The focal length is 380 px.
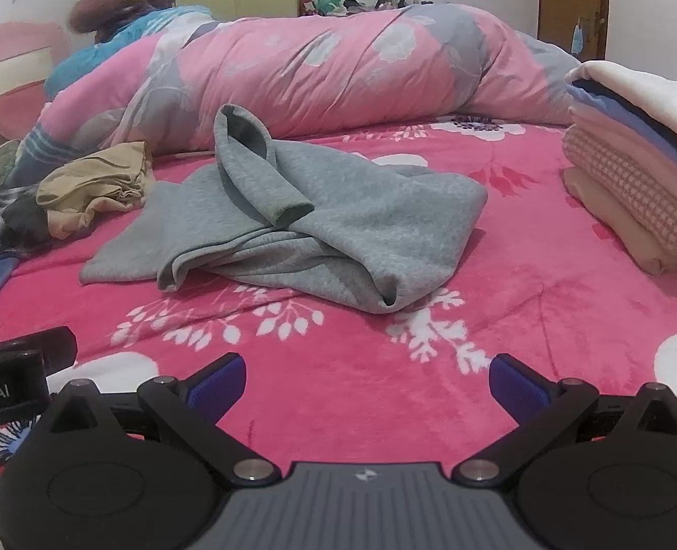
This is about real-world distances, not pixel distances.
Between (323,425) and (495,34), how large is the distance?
0.854 m

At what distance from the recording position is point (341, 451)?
0.244 m

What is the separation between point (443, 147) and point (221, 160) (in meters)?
0.413

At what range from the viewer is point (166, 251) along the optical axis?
38.2cm

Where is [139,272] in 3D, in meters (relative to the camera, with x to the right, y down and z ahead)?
(-0.232, -0.003, 0.408)

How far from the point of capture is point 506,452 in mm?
60

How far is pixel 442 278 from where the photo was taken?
1.192 ft

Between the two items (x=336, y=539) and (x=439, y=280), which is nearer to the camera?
(x=336, y=539)

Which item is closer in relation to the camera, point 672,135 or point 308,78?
point 672,135

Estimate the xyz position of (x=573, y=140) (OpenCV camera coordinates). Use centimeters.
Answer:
(35.5, -20.7, 48.5)

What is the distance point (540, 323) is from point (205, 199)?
38.5 cm

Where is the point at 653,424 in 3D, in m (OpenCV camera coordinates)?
(0.078, 0.038, 0.068)

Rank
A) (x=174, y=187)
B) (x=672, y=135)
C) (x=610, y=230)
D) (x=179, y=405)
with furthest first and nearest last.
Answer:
(x=174, y=187)
(x=610, y=230)
(x=672, y=135)
(x=179, y=405)

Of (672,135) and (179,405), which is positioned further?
(672,135)

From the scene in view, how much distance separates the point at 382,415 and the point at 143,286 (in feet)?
0.981

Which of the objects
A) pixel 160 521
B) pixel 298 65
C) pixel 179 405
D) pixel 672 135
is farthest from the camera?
pixel 298 65

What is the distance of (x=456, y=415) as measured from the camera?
0.841 ft

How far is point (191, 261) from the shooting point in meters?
0.370

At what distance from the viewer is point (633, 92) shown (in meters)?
0.295

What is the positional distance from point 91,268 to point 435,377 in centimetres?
41.3

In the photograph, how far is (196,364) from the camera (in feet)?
1.025

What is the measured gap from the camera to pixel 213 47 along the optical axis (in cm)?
62.6

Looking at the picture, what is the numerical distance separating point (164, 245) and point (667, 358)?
1.722 ft
